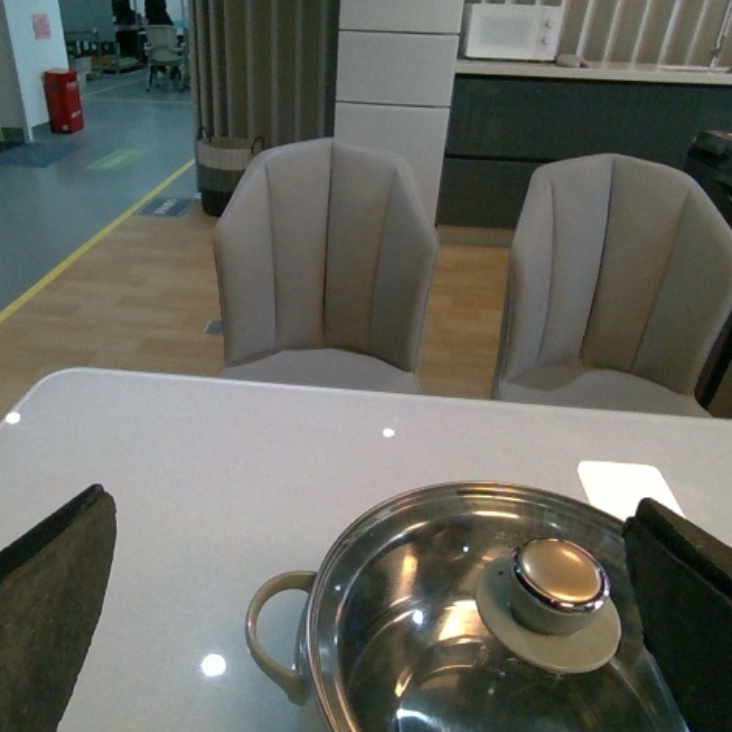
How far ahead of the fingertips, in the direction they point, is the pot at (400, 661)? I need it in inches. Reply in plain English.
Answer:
The fingertips would draw level with the pot at (400, 661) after a forward move of 7.0 inches.
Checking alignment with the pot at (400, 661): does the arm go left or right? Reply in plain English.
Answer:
With the gripper as reference, the pot at (400, 661) sits to the right.
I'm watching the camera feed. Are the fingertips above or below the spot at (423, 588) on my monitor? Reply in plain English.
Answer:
The fingertips appear above the spot at (423, 588) in the image.
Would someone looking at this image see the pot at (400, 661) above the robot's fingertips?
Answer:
No.
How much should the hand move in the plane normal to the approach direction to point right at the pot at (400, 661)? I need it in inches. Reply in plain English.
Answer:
To line the gripper up with the pot at (400, 661) in its own frame, it should move 2.0 inches to the right and 11.4 inches down.
